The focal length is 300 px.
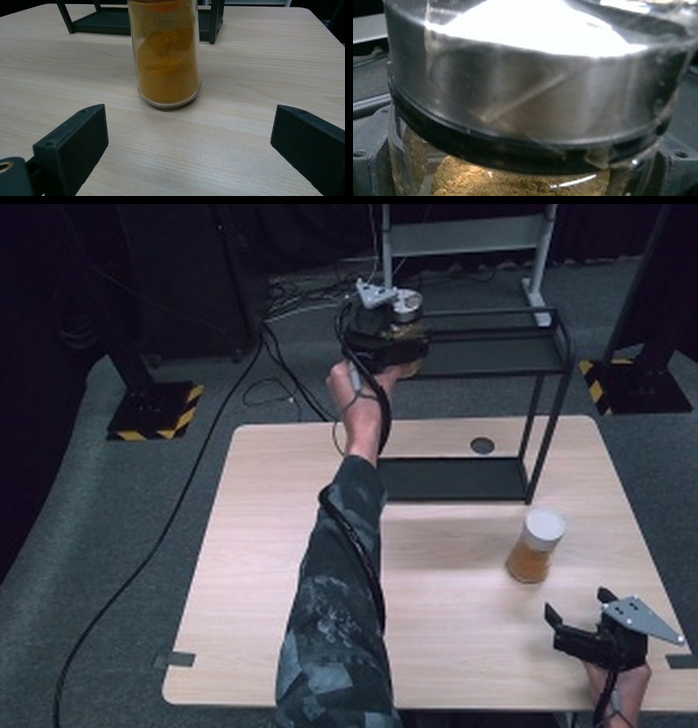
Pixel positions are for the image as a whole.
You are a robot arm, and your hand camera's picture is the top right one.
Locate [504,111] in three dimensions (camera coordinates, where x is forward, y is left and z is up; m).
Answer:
(0.048, 0.003, -0.002)

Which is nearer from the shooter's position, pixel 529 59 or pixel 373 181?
pixel 529 59

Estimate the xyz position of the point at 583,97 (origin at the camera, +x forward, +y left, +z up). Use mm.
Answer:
(49, -9, 0)

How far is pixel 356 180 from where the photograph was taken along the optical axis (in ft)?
0.214

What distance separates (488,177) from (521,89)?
0.064ft

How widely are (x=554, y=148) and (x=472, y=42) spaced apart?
22mm

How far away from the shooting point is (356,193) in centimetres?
6.6

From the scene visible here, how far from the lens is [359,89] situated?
1.742 m

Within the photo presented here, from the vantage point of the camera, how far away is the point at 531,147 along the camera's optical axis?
0.168ft

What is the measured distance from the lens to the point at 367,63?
2.000 m

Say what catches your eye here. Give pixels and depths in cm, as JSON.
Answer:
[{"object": "lid", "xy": [536, 51], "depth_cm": 4.5}]

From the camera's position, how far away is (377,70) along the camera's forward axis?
1939mm

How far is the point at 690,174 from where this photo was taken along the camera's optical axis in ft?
0.253

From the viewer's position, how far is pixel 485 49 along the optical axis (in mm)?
44

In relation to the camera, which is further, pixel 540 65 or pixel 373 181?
pixel 373 181

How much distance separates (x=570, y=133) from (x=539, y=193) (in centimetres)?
1.4
